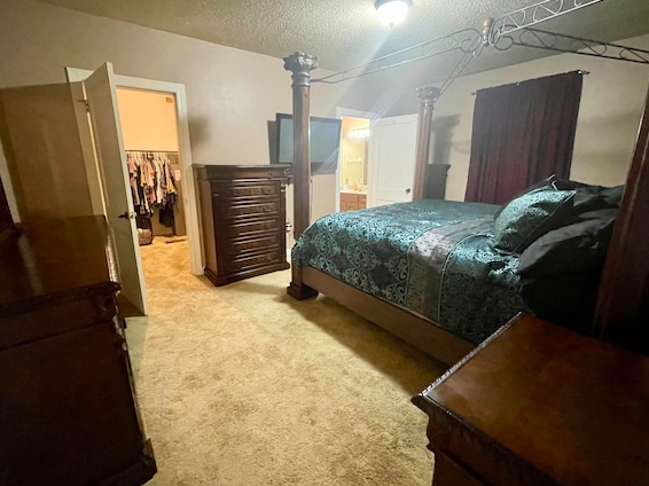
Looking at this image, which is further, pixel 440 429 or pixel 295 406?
pixel 295 406

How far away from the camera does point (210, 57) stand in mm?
2971

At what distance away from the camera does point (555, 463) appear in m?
0.60

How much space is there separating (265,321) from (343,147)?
484 cm

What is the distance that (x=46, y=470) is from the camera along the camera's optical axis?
1.04m

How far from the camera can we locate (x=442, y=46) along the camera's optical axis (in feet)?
9.95

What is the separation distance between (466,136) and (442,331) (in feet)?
11.5

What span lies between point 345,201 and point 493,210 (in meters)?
3.15

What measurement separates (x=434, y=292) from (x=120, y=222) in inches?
93.6

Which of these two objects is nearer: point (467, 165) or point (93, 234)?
point (93, 234)

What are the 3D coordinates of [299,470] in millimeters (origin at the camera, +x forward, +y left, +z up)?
(1282, 102, -950)

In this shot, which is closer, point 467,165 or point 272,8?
point 272,8

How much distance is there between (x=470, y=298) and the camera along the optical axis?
1.51 m

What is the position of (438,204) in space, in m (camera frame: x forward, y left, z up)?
(3.29, -1.28, 0.43)

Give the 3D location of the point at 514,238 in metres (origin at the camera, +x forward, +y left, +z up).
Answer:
(1.53, -0.98, 0.02)

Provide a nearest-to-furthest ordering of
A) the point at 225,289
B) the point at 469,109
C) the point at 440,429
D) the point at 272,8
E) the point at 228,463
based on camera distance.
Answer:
1. the point at 440,429
2. the point at 228,463
3. the point at 272,8
4. the point at 225,289
5. the point at 469,109

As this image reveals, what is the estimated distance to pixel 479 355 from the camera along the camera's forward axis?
0.90m

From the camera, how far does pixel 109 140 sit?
2.17 meters

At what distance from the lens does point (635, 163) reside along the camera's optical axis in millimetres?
866

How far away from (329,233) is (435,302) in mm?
1035

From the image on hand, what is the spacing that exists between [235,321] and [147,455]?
116 cm

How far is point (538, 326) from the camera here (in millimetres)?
1076

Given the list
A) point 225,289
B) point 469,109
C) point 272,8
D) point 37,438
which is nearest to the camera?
point 37,438
